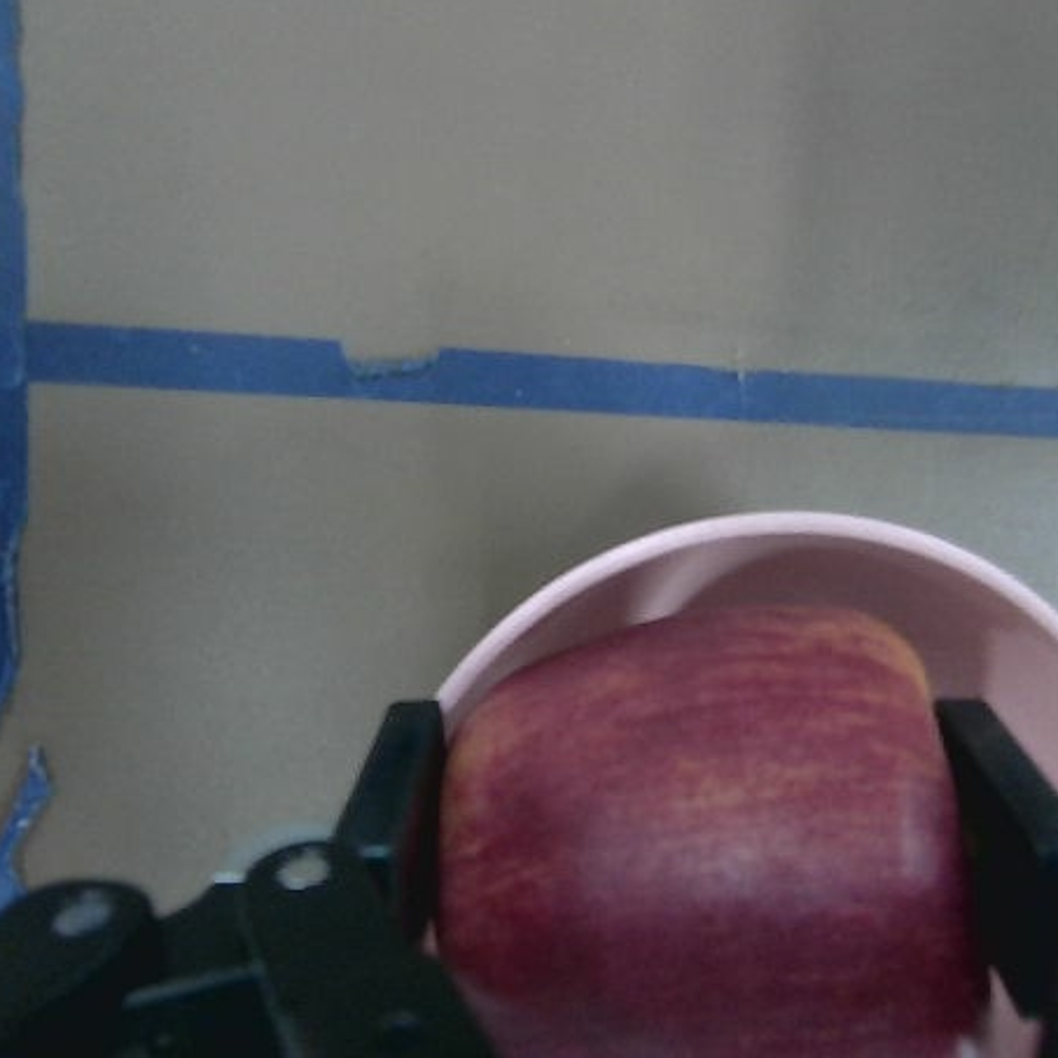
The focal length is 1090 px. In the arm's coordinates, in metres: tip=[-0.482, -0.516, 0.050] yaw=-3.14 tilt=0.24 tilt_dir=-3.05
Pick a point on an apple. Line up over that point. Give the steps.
Apple: at (699, 837)
Spot straight below the gripper: (686, 759)
Gap right in the image ≈ -0.010 m
Gap up in the image ≈ 0.007 m (measured in the arm's xy plane; from this camera angle, the point appears below the landing spot)
Image right, in the arm's axes = (cos(yaw), sin(yaw)) = (cos(-3.14), sin(-3.14)) = (-1.000, -0.002)
Image up, in the arm's axes = (-sin(yaw), cos(yaw)) = (0.002, -1.000)
Move = gap right · image right + gap up · image up = -0.010 · (-1.000, -0.002) + 0.007 · (0.002, -1.000) = (0.010, -0.007) m
Target = tip + move = (-0.482, -0.516) + (0.010, -0.007) = (-0.472, -0.523) m
Distance to move = √(0.010² + (-0.007)²) = 0.012 m
Lined up already (within 0.02 m)? 0.012 < 0.02, so yes
